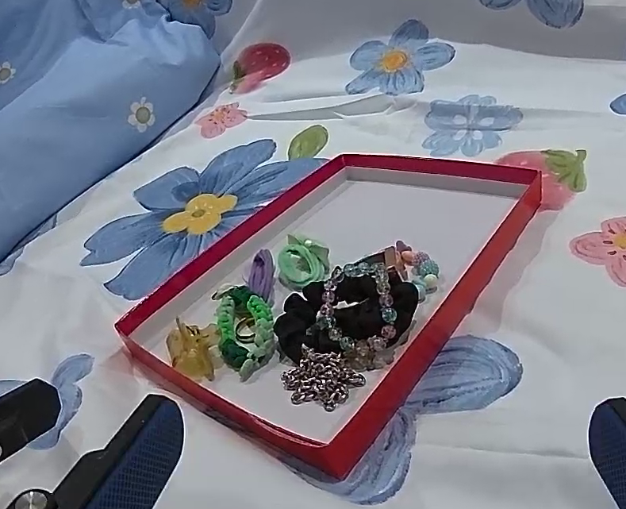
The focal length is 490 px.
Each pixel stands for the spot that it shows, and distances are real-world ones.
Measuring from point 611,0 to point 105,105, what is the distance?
703 millimetres

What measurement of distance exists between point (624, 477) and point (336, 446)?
5.66 inches

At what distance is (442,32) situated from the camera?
0.582 metres

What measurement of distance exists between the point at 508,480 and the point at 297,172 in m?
0.409

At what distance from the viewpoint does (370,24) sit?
2.074 feet

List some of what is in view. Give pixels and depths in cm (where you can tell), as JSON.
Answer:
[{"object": "light blue pillow", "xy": [24, 86], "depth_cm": 69.5}, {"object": "shallow red tray", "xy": [455, 297], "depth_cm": 27.3}, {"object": "black scrunchie", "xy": [305, 321], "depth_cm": 30.5}, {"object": "yellow clip", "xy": [191, 346], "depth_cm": 30.8}, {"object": "silver chain", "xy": [320, 376]}]

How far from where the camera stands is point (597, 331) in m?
0.241

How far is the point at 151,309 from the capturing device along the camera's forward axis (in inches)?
14.38

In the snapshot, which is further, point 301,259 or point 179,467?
point 301,259

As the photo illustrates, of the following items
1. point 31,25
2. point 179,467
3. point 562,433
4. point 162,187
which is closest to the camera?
point 562,433

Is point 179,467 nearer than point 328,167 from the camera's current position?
Yes

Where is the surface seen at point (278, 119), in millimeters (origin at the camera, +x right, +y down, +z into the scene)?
(-49, -183, 651)

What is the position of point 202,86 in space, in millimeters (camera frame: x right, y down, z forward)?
(-193, -281, 782)

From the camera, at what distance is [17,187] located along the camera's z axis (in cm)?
58.0

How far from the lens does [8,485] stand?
0.673ft

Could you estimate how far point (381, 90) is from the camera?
1.952 ft

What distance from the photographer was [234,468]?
216 millimetres

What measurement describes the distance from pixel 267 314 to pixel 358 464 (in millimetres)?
130
